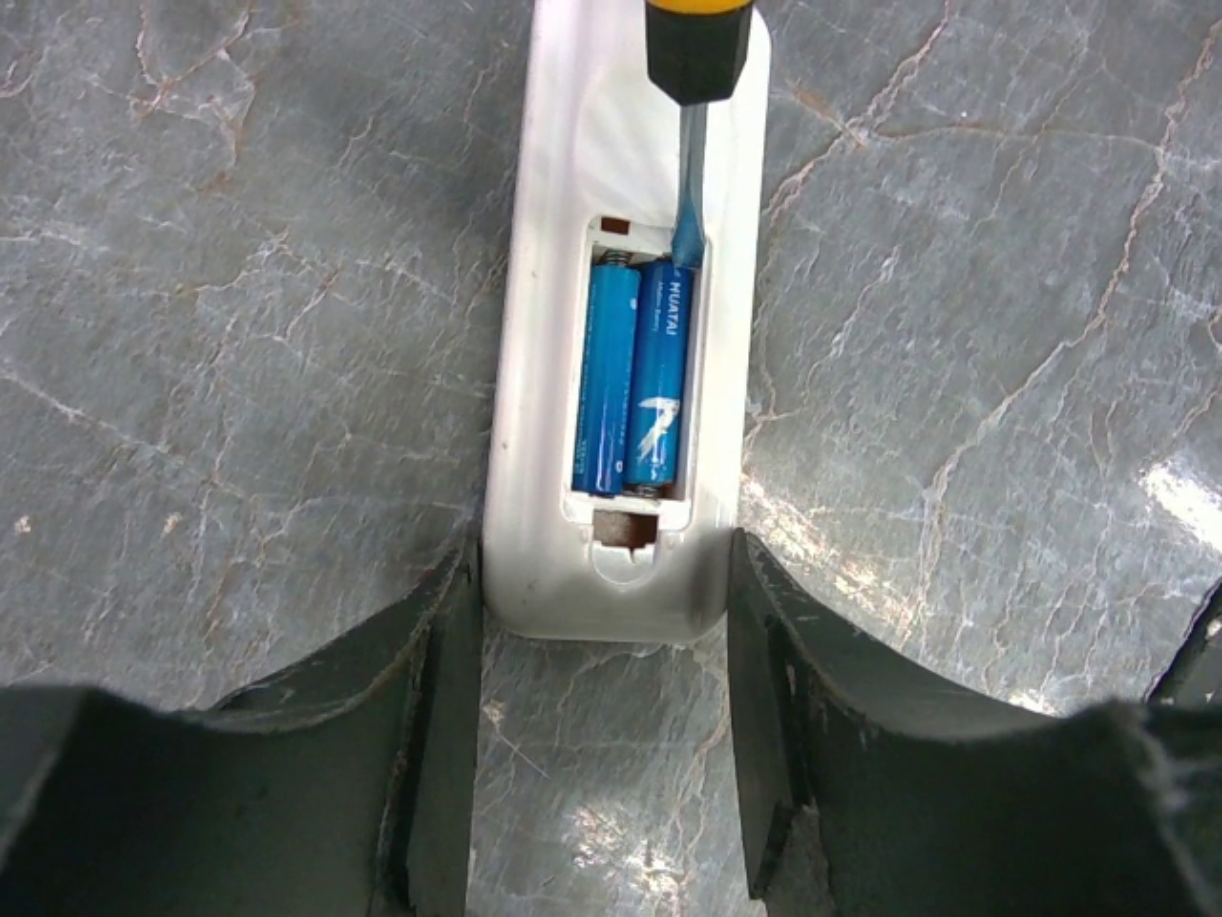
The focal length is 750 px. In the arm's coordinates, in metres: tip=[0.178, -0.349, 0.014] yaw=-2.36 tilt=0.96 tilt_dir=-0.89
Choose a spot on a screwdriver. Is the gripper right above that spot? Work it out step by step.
Screwdriver: pixel (694, 37)
Where the gripper would land: (610, 558)
Error right in the image ≈ 0.001 m
Error up in the image ≈ 0.062 m
Image right, in the arm's axes = (cos(yaw), sin(yaw)) = (cos(-2.36), sin(-2.36)) = (-0.710, -0.704)
Image up, in the arm's axes = (-sin(yaw), cos(yaw)) = (0.704, -0.710)
Move = error right * image right + error up * image up = 0.001 * (-0.710, -0.704) + 0.062 * (0.704, -0.710) = (0.043, -0.045) m
Goal = tip + move = (0.178, -0.349) + (0.043, -0.045) = (0.221, -0.394) m
Distance to move = sqrt(0.043^2 + (-0.045)^2) = 0.062 m
Lined up (within 0.02 m)? 0.062 >= 0.02, so no
